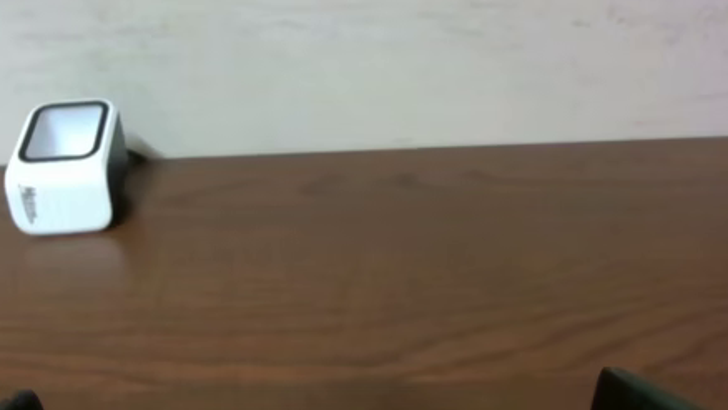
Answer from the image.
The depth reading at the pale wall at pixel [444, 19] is 0.560 metres.
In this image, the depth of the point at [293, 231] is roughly 0.461 metres.
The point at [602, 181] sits 0.552 metres from the camera.
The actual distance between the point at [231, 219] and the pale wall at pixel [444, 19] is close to 0.293 metres.
